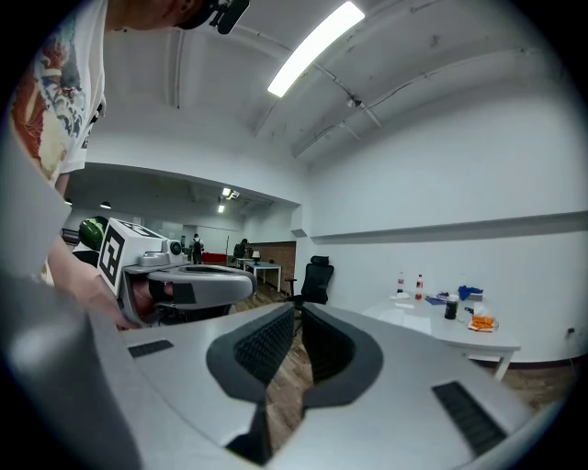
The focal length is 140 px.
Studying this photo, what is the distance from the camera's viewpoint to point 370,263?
1817mm

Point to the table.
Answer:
[441, 323]

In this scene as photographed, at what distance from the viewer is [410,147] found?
1.290 metres

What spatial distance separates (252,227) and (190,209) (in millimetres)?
2679

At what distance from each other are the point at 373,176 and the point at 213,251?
574.0cm

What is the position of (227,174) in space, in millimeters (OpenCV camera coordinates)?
(-1082, -978, 1997)

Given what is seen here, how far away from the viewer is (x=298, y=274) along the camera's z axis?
290.5 cm

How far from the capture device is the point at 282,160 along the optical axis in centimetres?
262.9

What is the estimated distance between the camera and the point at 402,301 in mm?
1036

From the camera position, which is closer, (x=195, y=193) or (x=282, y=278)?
(x=282, y=278)

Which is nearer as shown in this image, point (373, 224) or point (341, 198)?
point (373, 224)

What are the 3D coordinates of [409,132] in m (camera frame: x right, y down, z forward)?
(1.504, -1.364, 1.270)

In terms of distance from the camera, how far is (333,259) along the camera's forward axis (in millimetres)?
2406

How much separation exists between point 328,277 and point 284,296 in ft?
5.463

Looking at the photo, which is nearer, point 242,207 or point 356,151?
point 356,151

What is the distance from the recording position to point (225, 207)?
17.843 ft

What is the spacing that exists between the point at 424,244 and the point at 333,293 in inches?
62.31

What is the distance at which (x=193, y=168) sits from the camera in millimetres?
1686
